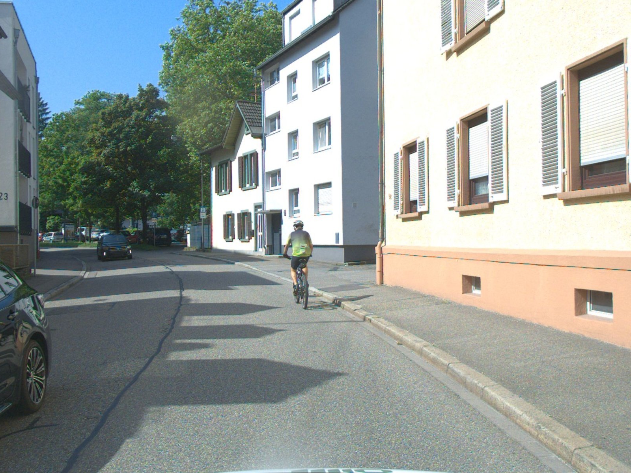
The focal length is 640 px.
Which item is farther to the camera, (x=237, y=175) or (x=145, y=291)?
(x=237, y=175)

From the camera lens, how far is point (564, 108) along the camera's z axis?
8.44m

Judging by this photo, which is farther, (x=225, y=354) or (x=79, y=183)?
(x=79, y=183)

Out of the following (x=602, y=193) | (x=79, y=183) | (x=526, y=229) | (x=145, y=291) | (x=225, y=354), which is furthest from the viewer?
(x=79, y=183)

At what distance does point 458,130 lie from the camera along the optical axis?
11882 millimetres

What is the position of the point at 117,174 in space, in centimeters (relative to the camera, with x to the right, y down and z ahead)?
(-1717, -517, 5500)

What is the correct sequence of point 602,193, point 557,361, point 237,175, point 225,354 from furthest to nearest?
point 237,175, point 225,354, point 602,193, point 557,361

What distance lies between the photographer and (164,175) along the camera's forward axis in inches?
2129

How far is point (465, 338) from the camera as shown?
8.53m

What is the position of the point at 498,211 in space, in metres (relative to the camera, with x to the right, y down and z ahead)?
(2.98, -0.38, 10.39)

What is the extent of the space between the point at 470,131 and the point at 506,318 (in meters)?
3.66

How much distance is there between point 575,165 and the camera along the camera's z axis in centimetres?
814

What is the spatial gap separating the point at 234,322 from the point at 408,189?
605 cm

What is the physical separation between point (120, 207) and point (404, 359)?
64.4m

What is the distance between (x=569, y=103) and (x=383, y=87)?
28.8ft

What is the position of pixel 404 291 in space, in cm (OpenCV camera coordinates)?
(198, 117, 1419)

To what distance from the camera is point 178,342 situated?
9025 millimetres

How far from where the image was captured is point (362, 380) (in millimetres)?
6829

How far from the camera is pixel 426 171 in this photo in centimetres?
1344

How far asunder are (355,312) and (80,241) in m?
72.3

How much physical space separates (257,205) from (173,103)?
26226 millimetres

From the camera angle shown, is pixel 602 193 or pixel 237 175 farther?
pixel 237 175

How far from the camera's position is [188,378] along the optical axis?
269 inches
